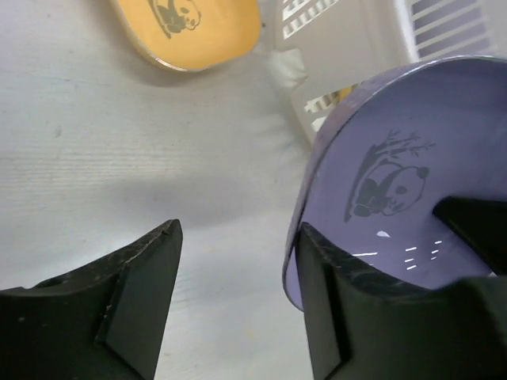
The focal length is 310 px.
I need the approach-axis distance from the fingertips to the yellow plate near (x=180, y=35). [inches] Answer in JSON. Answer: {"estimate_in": 8.5}
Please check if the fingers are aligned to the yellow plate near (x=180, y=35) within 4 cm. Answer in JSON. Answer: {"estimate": false}
